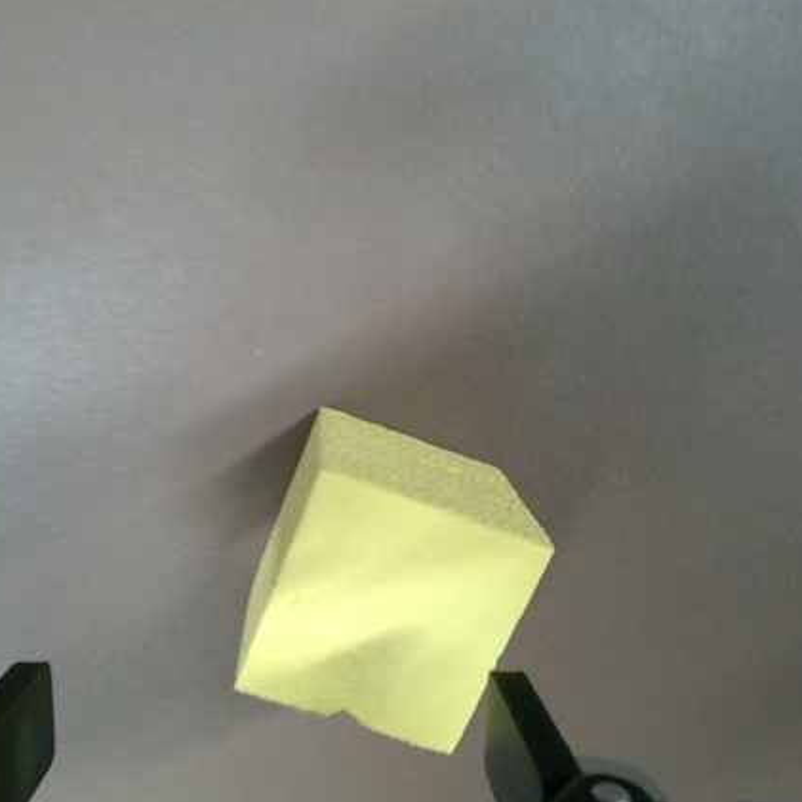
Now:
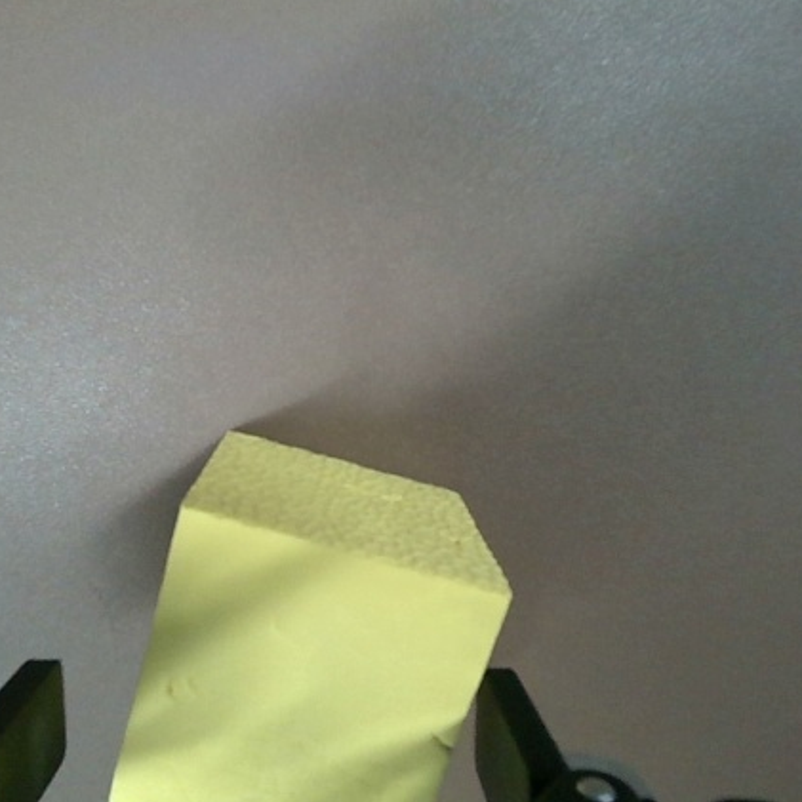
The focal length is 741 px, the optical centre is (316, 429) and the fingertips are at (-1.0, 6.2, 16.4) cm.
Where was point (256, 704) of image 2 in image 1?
[355, 617]
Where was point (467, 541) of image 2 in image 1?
[516, 508]
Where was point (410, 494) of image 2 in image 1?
[466, 467]
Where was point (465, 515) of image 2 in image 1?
[509, 487]
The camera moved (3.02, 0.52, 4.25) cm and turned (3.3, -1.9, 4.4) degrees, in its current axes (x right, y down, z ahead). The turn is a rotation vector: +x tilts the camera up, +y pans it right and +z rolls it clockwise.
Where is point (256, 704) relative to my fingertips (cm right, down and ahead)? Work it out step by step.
In image 1: (355, 617)
Lens distortion: small
Without the rotation = (355, 617) rotated by (-3.3, 1.9, -4.4) degrees = (397, 659)
Shift in x = 397 - 256 = 141 px
Pixels from centre = 397 - 316 = 81 px
Depth = (focal length * move right - pixels from centre * move ahead) / shift = (741 * 3.02 - 81 * 4.25) / 141 = (2237.82 - 344.25) / 141 = 1893.57 / 141 = 13.4 cm
Right of the camera = (x - centre x) * depth / focal length = (256 - 316) * 13.4 / 741 = -1.1 cm
Down from the camera = (y - centre y) * depth / focal length = (704 - 429) * 13.4 / 741 = 5.0 cm
From the fingertips = (right, down, depth) - fingertips = (-1.1, 5.0, 13.4) - (-1.0, 6.2, 16.4) = (-0.1, -1.2, -3.0) cm
Between the fingers? maybe
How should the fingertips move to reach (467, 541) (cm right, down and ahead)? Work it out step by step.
In image 1: (516, 508)
Lens distortion: small
Without the rotation = (516, 508) rotated by (-3.3, 1.9, -4.4) degrees = (551, 536)
Shift in x = 551 - 467 = 84 px
Pixels from centre = 551 - 316 = 235 px
Depth = (focal length * move right - pixels from centre * move ahead) / shift = (741 * 3.02 - 235 * 4.25) / 84 = (2237.82 - 998.75) / 84 = 1239.07 / 84 = 14.8 cm
Right of the camera = (x - centre x) * depth / focal length = (467 - 316) * 14.8 / 741 = 3.0 cm
Down from the camera = (y - centre y) * depth / focal length = (541 - 429) * 14.8 / 741 = 2.2 cm
From the fingertips = (right, down, depth) - fingertips = (3.0, 2.2, 14.8) - (-1.0, 6.2, 16.4) = (4.0, -4.0, -1.6) cm
Between the fingers? no
